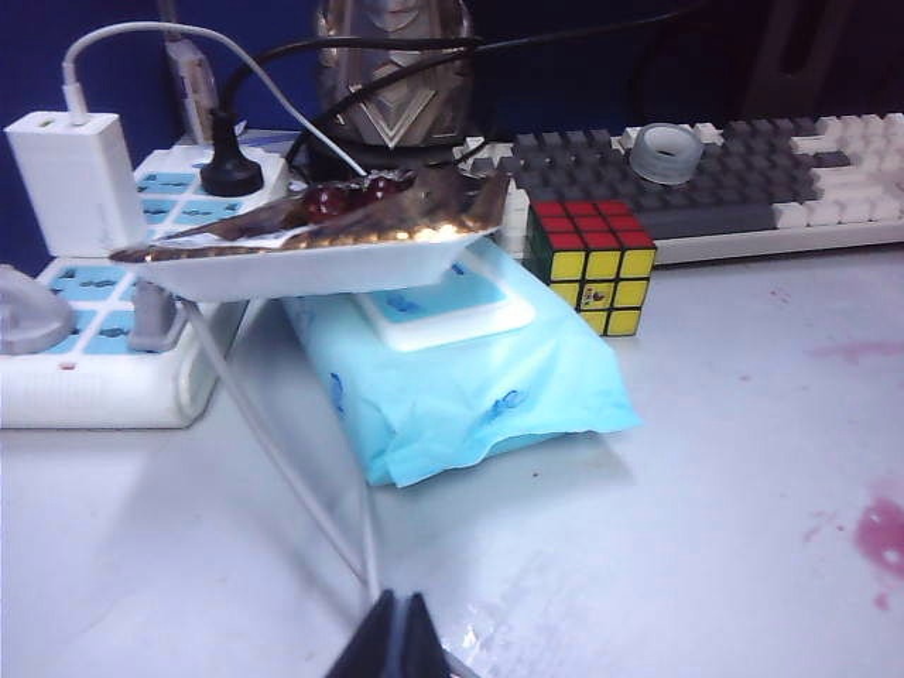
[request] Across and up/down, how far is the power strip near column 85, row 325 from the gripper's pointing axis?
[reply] 0.168 m left; 0.059 m down.
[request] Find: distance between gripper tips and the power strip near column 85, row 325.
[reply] Roughly 0.267 m.
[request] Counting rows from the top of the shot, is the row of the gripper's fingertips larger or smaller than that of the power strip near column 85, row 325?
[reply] Larger.
